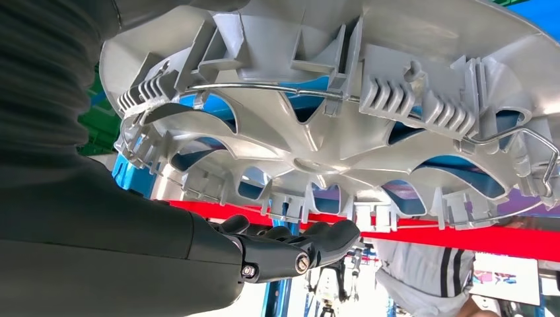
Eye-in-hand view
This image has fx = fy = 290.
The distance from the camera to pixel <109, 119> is 33.0 in.
